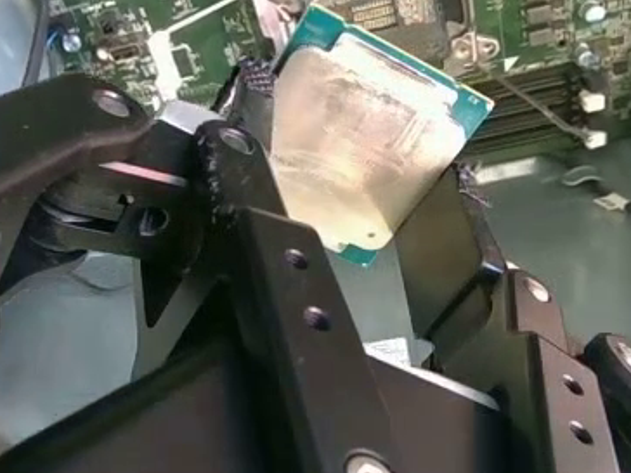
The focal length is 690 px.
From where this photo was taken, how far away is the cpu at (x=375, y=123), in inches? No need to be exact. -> 6
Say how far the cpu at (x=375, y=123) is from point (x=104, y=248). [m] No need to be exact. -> 0.06
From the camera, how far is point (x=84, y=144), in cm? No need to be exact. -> 9
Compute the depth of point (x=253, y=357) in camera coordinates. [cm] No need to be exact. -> 8
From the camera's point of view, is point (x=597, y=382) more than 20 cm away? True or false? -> false
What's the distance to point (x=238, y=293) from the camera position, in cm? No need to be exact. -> 8
